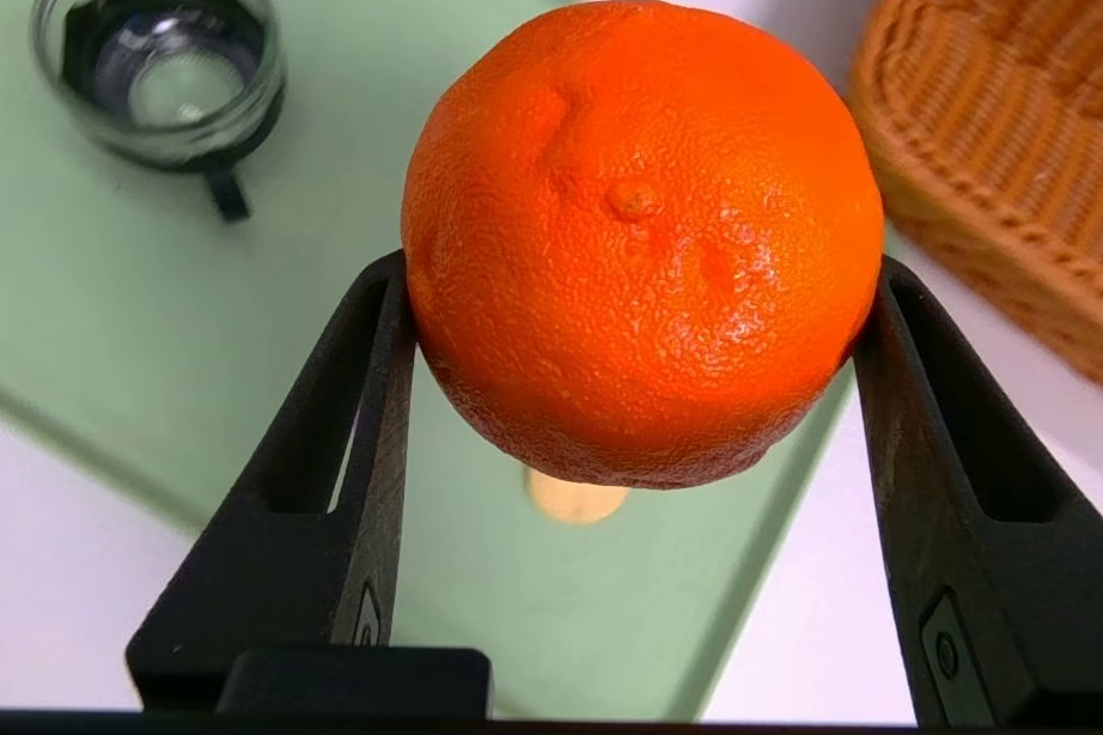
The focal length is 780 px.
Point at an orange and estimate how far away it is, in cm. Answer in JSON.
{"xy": [645, 206], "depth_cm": 9.1}
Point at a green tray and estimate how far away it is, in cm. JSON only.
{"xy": [40, 263], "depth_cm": 27.8}
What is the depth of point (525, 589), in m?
0.294
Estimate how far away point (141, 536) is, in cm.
26.9
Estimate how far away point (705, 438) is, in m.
0.099
